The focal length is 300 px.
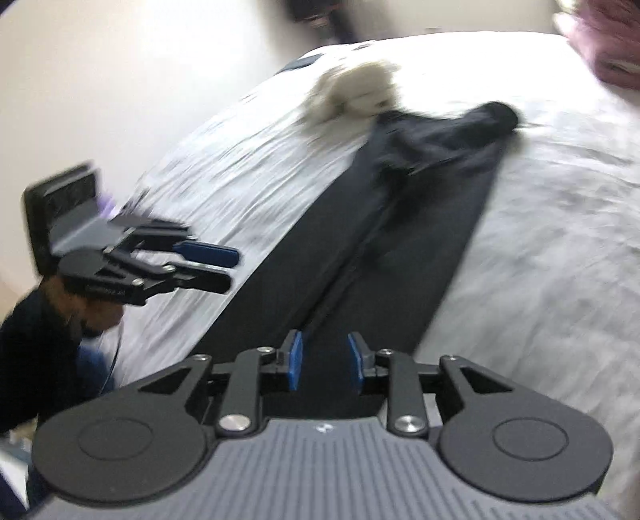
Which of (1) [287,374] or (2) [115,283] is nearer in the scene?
(1) [287,374]

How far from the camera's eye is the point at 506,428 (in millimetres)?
47

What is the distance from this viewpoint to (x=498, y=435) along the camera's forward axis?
4.5cm

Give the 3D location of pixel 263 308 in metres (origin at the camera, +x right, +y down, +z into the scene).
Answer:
(-0.061, 0.043, 0.298)

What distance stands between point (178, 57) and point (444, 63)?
66.61 inches

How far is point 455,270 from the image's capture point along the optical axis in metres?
0.237

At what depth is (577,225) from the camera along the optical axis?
20.5cm

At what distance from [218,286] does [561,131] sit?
47.4cm

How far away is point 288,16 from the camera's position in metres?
1.847

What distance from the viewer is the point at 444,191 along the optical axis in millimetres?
304

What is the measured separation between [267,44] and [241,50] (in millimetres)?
259

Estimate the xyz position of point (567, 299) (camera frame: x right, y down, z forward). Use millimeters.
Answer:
(191, 27, 173)

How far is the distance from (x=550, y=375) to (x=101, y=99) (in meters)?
2.041

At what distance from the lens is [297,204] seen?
1.343 ft

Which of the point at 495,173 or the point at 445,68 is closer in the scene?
the point at 495,173

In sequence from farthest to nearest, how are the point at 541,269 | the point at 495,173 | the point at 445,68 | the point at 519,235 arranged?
1. the point at 445,68
2. the point at 495,173
3. the point at 519,235
4. the point at 541,269

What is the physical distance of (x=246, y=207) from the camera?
46.5cm

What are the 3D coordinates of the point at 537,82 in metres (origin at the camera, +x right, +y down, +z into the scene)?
(0.441, -0.375, 0.401)

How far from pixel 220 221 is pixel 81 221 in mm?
285

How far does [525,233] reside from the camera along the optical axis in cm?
22.9

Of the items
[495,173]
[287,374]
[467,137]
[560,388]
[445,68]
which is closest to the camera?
[287,374]

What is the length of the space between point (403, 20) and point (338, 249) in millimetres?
2558

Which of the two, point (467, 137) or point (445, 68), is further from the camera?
point (445, 68)
